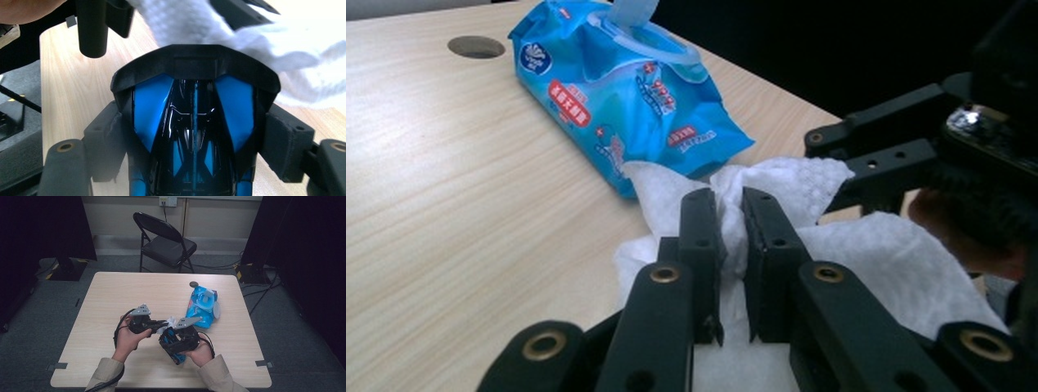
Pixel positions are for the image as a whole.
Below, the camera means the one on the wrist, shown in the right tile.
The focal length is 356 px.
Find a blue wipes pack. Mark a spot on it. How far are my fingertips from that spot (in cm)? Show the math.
Where the fingertips would meet: pixel (723, 219), depth ≈ 11.4 cm
Blue wipes pack: pixel (624, 90), depth ≈ 24.1 cm
Ahead = object depth - fingertip depth = 24.1 - 11.4 = 12.7 cm
Right of the fingertips ≈ -5.6 cm
Down from the fingertips ≈ -8.0 cm
Total distance = √(ahead² + right² + down²) = √(12.7² + (-5.6)² + (-8.0)²) = 16.0 cm
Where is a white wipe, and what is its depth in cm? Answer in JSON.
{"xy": [771, 185], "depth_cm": 12.1}
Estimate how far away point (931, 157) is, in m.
0.13
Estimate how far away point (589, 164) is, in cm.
27.6
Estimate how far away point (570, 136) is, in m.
0.29
